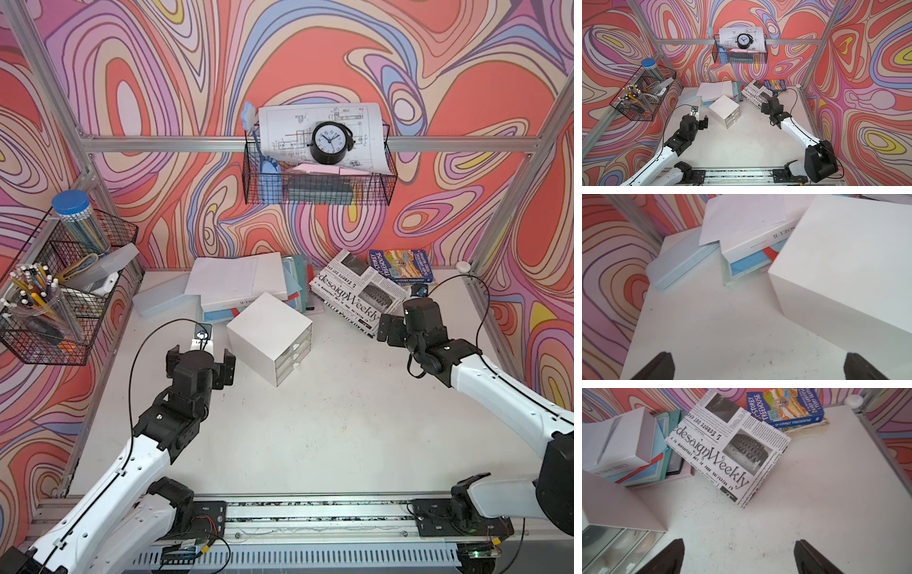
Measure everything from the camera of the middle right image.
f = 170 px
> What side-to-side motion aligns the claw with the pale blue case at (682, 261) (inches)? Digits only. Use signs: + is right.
-8.2
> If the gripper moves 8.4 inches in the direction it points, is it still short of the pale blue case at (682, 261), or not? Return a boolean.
True
